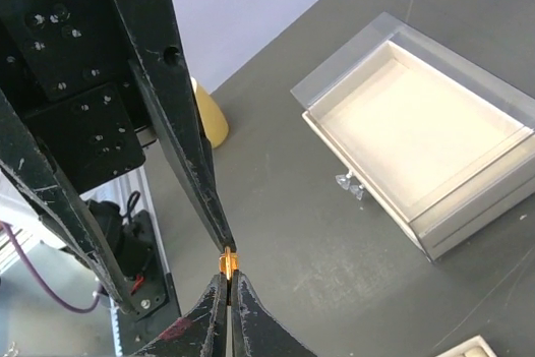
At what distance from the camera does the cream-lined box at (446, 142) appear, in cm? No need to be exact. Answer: That's 40 centimetres.
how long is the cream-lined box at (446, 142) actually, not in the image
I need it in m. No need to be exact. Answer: 0.25 metres, roughly.
